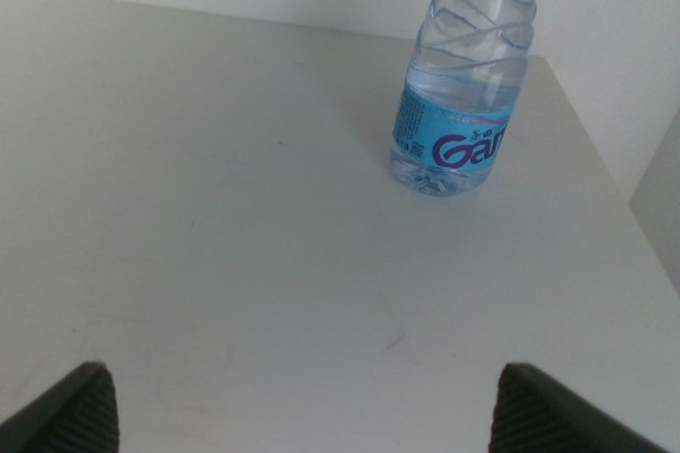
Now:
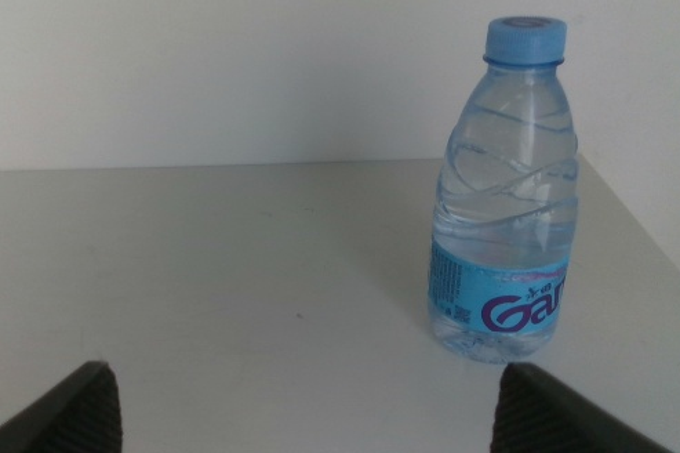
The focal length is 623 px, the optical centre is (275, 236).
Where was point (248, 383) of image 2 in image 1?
[232, 184]
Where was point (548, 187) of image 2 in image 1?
[505, 47]
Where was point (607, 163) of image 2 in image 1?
[564, 67]
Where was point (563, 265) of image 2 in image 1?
[505, 116]
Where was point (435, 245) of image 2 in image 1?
[406, 87]
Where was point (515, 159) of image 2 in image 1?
[484, 11]
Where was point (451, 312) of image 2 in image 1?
[409, 148]
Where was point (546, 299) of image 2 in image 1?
[486, 143]
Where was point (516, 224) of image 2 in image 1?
[474, 71]
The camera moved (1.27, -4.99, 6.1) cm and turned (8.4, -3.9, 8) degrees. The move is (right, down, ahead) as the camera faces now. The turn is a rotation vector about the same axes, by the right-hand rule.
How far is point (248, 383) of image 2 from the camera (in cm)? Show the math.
Match in image 1: (232, 184)
Lens distortion: small
With the camera's turn undone = (232, 184) rotated by (-8.4, 3.9, -8) degrees = (274, 279)
Shift in y = 279 - 383 = -104 px
Pixels from centre = 279 - 236 = 43 px
Depth = (focal length × move down - pixels from centre × move ahead) / shift = (623 × (-4.99) - 43 × 6.1) / (-104) = (-3108.77 - 262.3) / (-104) = -3371.07 / (-104) = 32.4 cm
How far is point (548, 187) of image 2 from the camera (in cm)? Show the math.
Match in image 1: (505, 47)
Lens distortion: small
With the camera's turn undone = (505, 47) rotated by (-8.4, 3.9, -8) degrees = (523, 107)
Shift in y = 107 - 187 = -80 px
Pixels from centre = 107 - 236 = -129 px
Depth = (focal length × move down - pixels from centre × move ahead) / shift = (623 × (-4.99) - (-129) × 6.1) / (-80) = (-3108.77 - (-786.9)) / (-80) = -2321.87 / (-80) = 29.0 cm
